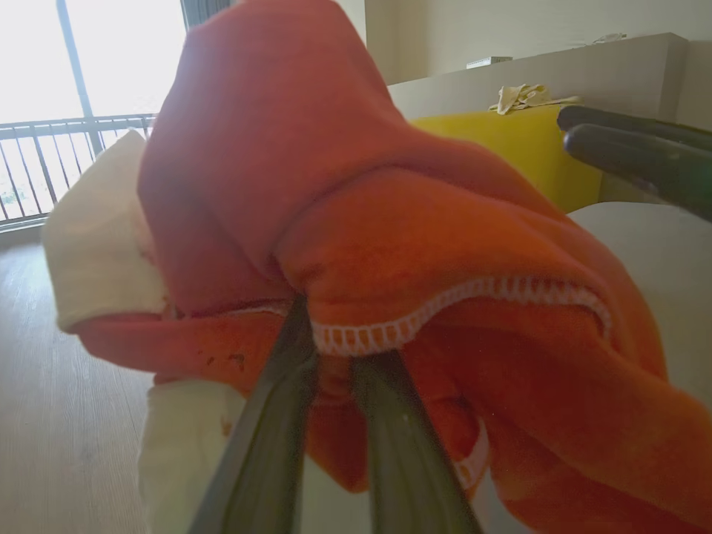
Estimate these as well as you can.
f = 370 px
[request] I'm trying to figure out if the spot at pixel (123,21) or the spot at pixel (2,261) is closer to the camera. Which?
[reply] the spot at pixel (2,261)
[request] What is the distance between the camera and the spot at pixel (644,71)? (Unit: feet)
[reply] 3.6 ft
[request] What's the camera depth reading for the spot at pixel (0,333)? (Unit: feet)
[reply] 4.3 ft
[request] From where this photo was taken, how far away is the spot at pixel (572,68)? (Unit: feet)
[reply] 4.1 ft
[request] Next, the distance between the spot at pixel (0,333) and the spot at pixel (644,71). (Unit: feet)
[reply] 7.9 ft
[request] camera to the spot at pixel (130,100) distance pls
(Unit: feet)
[reply] 9.5 ft
